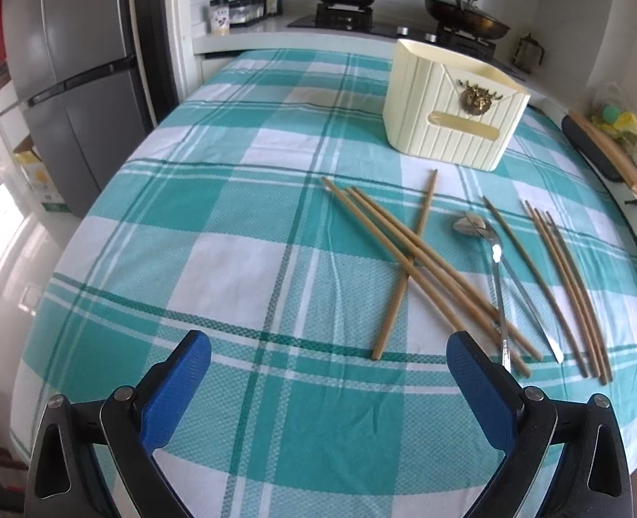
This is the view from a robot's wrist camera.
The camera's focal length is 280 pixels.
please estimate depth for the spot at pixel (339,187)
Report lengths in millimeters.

271

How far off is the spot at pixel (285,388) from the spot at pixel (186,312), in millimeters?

90

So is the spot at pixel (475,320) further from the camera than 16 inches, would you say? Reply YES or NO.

NO.

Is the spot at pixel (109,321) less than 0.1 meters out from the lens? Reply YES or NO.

NO.

